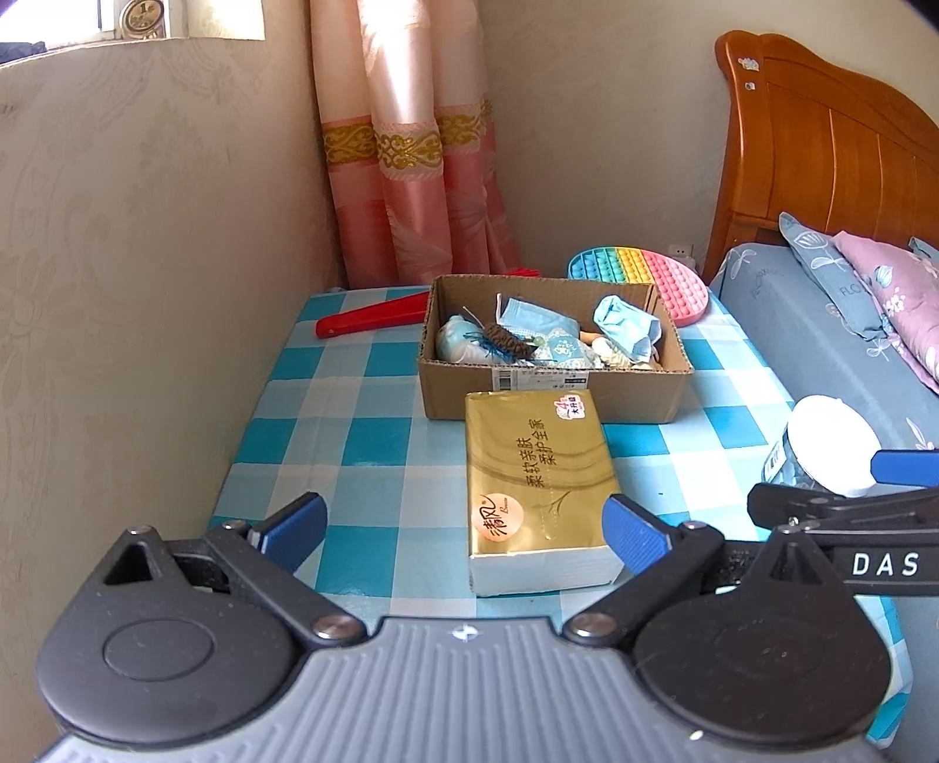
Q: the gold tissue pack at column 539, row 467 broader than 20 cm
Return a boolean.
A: False
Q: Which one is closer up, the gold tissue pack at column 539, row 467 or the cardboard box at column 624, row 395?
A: The gold tissue pack is closest.
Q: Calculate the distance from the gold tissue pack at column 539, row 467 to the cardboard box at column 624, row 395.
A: Just about 12.2 cm.
